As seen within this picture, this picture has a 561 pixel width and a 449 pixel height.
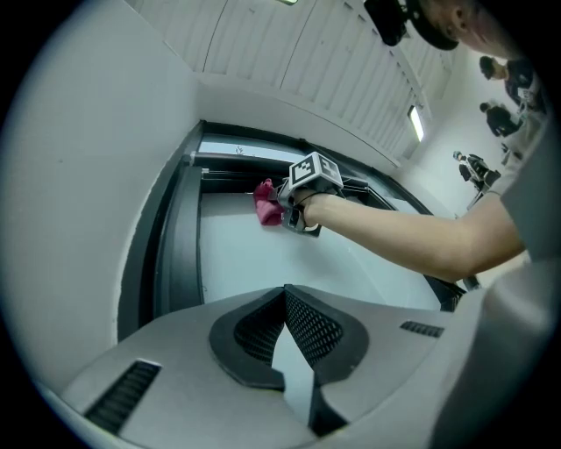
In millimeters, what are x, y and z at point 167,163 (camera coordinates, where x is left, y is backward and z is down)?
(285, -250, -146)

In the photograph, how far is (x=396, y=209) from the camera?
57.6 cm

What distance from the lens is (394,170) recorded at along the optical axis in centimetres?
233.8

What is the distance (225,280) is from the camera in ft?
0.694

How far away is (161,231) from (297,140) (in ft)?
4.429

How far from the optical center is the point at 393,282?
0.325 m

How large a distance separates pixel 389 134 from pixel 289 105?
87.08 inches

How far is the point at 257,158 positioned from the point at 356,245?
1.374 feet

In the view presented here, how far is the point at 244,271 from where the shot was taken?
0.774 feet

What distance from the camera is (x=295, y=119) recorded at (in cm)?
107.4

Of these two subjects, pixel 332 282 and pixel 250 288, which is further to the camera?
pixel 332 282

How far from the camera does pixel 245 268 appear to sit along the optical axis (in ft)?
0.788

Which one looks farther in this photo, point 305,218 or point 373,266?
point 373,266

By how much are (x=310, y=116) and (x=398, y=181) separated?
2.573m

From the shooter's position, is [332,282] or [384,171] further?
[384,171]

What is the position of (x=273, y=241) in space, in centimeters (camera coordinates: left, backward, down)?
(2.2, -31.0, 4.7)

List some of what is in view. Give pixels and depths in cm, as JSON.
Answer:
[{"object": "cloth", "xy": [265, 203], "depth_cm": 35.1}]

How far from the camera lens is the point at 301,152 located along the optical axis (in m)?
1.179
